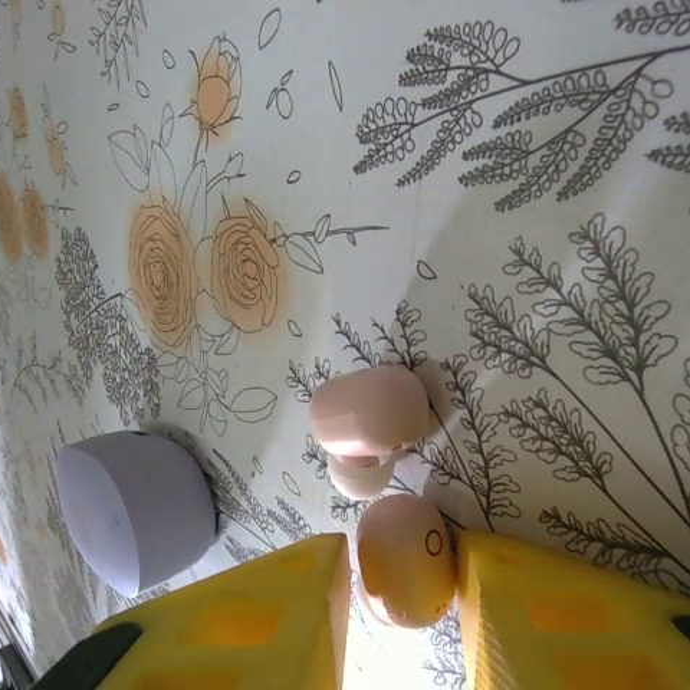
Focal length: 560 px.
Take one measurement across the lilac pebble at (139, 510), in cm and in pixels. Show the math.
Physical size ≈ 4.4 cm
Edges: (109, 433), (167, 580)
Size in the image = √((167 − 109)² + (580 − 433)²) = 158 px
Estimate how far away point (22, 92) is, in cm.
20.2
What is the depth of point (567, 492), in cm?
8.0
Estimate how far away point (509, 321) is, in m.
0.081
